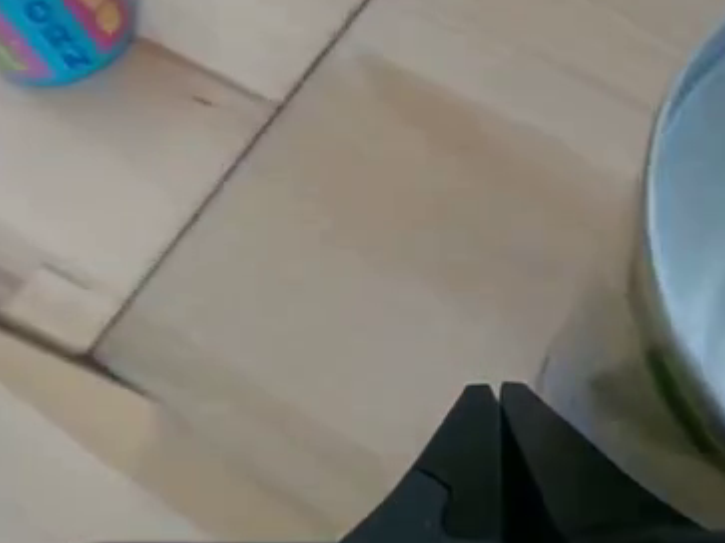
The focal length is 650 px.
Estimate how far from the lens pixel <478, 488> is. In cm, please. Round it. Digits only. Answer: 7
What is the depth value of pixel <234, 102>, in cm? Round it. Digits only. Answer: 25
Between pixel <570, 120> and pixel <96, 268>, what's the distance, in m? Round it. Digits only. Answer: 0.16
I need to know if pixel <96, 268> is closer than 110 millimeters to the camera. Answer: Nope.
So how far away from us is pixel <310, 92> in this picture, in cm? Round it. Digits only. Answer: 19
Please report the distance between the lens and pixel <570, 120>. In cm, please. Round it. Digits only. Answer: 17
